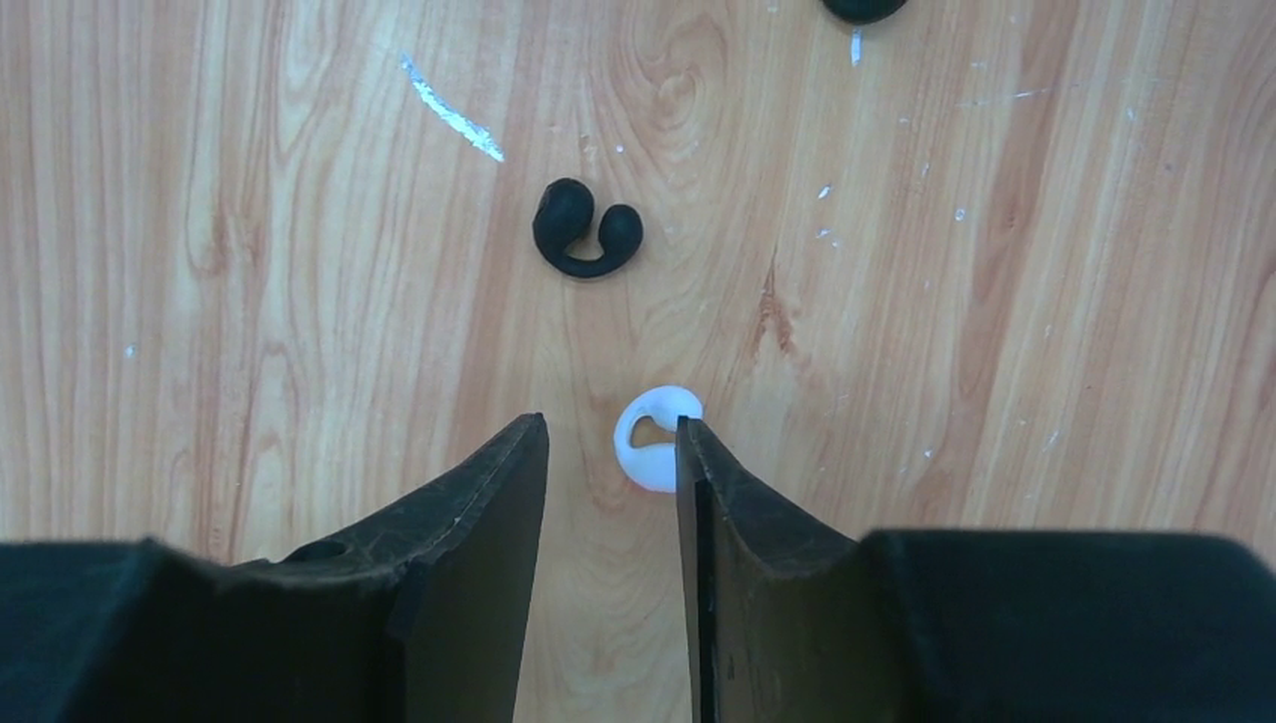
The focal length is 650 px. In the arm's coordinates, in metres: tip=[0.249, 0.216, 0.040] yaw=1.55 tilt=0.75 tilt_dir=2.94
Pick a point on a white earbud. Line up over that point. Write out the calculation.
White earbud: pixel (635, 460)
Spot straight below the gripper: (594, 409)
Error right in the image ≈ 0.011 m
Error up in the image ≈ -0.015 m
Image right, in the arm's axes = (cos(yaw), sin(yaw)) = (cos(1.55), sin(1.55)) = (0.021, 1.000)
Image up, in the arm's axes = (-sin(yaw), cos(yaw)) = (-1.000, 0.021)
Move = error right × image right + error up × image up = 0.011 × (0.021, 1.000) + (-0.015) × (-1.000, 0.021) = (0.015, 0.011) m
Goal = tip + move = (0.249, 0.216) + (0.015, 0.011) = (0.264, 0.227) m
Distance to move = √(0.015² + 0.011²) = 0.019 m
Lined up already (within 0.02 m)? 0.019 < 0.02, so yes
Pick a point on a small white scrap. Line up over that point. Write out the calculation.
Small white scrap: pixel (856, 33)
Spot straight below the gripper: (594, 409)
Error right in the image ≈ 0.070 m
Error up in the image ≈ 0.099 m
Image right, in the arm's axes = (cos(yaw), sin(yaw)) = (cos(1.55), sin(1.55)) = (0.021, 1.000)
Image up, in the arm's axes = (-sin(yaw), cos(yaw)) = (-1.000, 0.021)
Move = error right × image right + error up × image up = 0.070 × (0.021, 1.000) + 0.099 × (-1.000, 0.021) = (-0.098, 0.072) m
Goal = tip + move = (0.249, 0.216) + (-0.098, 0.072) = (0.151, 0.288) m
Distance to move = √((-0.098)² + 0.072²) = 0.122 m
Lined up already (within 0.02 m)? 0.122 ≥ 0.02, so no
